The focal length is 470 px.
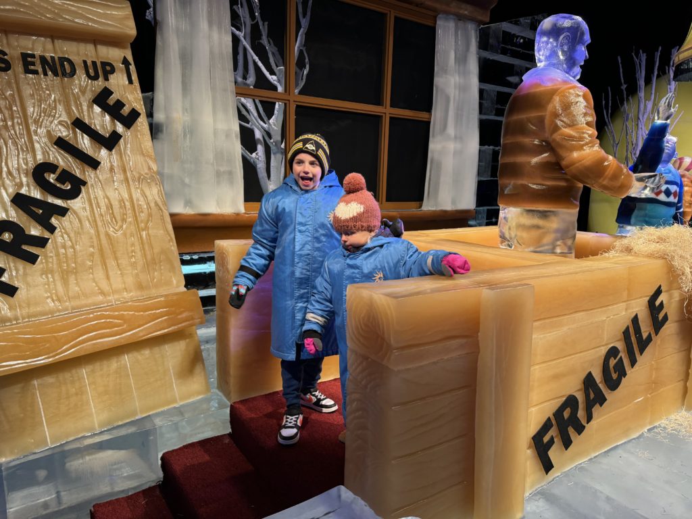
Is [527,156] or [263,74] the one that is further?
[263,74]

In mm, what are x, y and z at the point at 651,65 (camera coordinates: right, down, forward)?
(2872, -1818, 4418)

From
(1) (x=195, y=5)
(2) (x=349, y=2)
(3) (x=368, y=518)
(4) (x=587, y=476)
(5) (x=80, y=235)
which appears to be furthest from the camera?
(2) (x=349, y=2)

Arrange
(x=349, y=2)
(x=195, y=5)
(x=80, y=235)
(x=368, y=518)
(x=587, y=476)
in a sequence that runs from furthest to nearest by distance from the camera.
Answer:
(x=349, y=2)
(x=195, y=5)
(x=80, y=235)
(x=587, y=476)
(x=368, y=518)

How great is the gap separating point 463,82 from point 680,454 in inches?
143

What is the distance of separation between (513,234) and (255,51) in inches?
116

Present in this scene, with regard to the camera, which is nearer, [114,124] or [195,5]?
[114,124]

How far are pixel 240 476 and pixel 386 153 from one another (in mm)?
3269

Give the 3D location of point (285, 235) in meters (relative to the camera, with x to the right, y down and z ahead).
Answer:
(-0.23, -0.09, 1.80)

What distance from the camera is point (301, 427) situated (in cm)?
184

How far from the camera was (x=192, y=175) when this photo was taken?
3.27 m

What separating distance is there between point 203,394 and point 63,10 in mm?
1694

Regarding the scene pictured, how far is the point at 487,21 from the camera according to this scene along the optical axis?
4.46m

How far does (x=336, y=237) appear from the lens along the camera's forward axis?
5.98ft

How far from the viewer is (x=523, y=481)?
1378mm

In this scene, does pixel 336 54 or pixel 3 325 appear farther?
pixel 336 54

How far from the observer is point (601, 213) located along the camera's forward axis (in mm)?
5297

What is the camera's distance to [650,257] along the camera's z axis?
1840 mm

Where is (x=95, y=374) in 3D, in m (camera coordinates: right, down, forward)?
(-1.00, 0.46, 1.88)

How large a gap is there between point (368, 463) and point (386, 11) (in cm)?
391

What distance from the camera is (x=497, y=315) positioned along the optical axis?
4.06 ft

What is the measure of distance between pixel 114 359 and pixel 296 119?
284 cm

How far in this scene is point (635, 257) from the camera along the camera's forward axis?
1.82 meters
